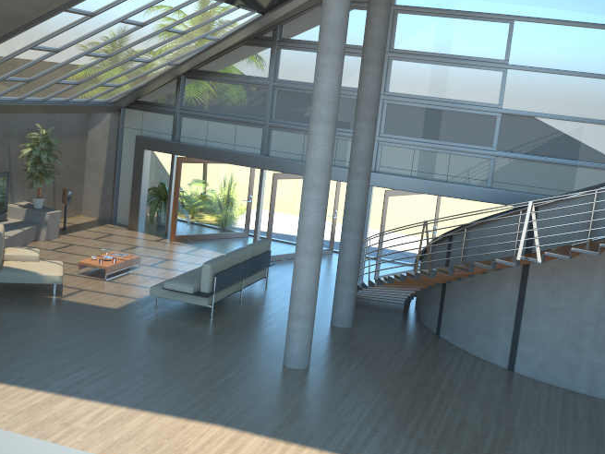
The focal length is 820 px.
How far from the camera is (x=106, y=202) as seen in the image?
2058cm

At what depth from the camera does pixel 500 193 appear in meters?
16.4

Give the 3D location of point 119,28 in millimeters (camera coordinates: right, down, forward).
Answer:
(-3094, -3372, 13882)

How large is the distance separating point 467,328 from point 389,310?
7.46ft

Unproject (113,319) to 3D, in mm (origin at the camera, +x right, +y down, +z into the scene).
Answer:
(-2942, 1440, 12951)

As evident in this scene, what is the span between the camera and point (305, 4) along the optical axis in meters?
16.9

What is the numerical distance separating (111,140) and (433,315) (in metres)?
10.0

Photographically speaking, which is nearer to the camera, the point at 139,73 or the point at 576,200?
the point at 576,200

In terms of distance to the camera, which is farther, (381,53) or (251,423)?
(381,53)

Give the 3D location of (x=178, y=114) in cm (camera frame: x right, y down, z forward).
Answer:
(-288, -262, 1912)

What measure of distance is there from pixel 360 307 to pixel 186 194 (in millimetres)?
5889

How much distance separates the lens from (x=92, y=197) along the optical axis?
68.2 feet

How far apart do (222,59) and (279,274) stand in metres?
5.17

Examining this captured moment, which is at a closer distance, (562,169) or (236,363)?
(236,363)

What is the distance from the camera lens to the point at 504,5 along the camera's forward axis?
1613 centimetres

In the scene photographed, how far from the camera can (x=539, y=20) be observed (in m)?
15.9

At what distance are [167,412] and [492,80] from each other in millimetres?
9992

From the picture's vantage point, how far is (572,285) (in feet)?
38.4

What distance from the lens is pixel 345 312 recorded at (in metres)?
13.7

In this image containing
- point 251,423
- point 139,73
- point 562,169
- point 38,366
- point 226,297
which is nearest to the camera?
point 251,423

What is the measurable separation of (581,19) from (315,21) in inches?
215

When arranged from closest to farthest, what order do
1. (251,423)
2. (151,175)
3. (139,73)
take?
(251,423)
(139,73)
(151,175)

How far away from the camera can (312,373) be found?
11508 mm
